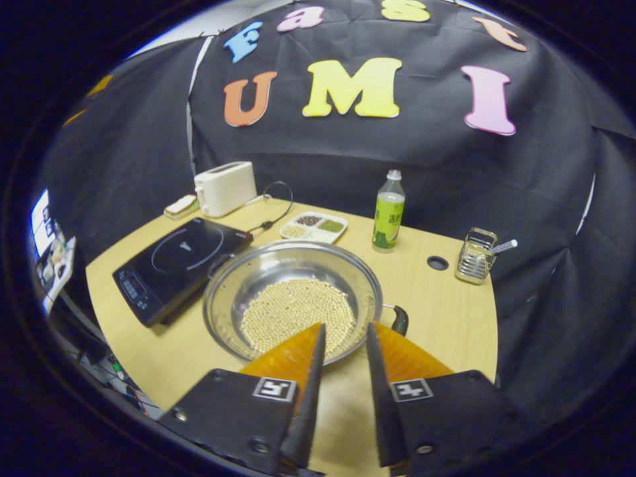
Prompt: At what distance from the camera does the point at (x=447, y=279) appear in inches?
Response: The depth is 15.2 inches.

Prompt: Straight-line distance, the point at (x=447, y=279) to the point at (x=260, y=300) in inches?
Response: Straight line: 14.9 inches.

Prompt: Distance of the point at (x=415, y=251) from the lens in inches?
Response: About 18.8 inches from the camera.

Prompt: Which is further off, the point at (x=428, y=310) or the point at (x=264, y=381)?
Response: Probably the point at (x=428, y=310).

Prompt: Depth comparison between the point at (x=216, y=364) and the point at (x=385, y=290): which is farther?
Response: The point at (x=385, y=290), it's more distant.

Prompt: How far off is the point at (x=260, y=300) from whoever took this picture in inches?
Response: Depth: 13.8 inches.

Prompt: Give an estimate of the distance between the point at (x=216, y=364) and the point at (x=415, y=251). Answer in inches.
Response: Best guess: 19.4 inches.

